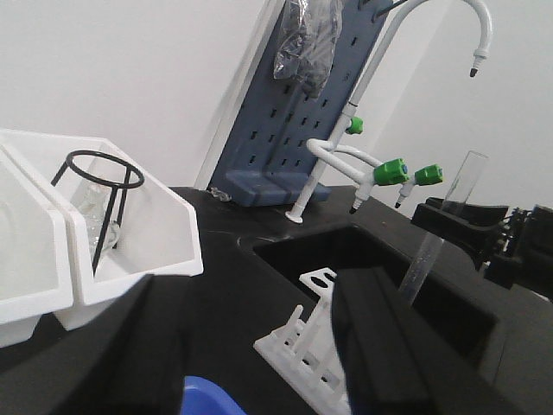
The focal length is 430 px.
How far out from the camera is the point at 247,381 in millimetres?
457

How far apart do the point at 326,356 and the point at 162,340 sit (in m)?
0.415

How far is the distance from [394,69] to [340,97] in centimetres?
33.7

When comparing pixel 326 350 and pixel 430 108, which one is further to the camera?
pixel 430 108

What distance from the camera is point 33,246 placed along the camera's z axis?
0.370 meters

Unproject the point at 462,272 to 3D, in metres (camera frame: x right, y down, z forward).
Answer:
(0.537, 0.220, 1.176)

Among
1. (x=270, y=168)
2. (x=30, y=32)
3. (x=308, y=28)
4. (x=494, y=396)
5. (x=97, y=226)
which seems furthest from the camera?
(x=270, y=168)

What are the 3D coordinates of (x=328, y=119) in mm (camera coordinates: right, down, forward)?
(166, -190, 1125)

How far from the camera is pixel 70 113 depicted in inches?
23.77

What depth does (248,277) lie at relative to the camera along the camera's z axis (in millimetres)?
654

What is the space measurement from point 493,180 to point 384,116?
39.4cm

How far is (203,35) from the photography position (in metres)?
0.708

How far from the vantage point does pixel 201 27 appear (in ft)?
2.284

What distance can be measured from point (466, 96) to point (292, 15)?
82.6 cm

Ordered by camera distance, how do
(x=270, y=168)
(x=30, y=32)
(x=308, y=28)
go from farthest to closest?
(x=270, y=168), (x=308, y=28), (x=30, y=32)

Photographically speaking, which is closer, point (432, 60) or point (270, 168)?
point (270, 168)

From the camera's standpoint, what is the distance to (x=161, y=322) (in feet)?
0.298

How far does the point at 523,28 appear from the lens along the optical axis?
126.0cm

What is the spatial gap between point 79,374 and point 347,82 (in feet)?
3.608

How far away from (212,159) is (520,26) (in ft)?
3.382

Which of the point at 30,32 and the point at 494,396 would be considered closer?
the point at 494,396

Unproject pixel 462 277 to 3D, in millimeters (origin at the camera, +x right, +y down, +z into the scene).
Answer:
(521, 225, 1141)

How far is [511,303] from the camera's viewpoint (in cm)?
111.8
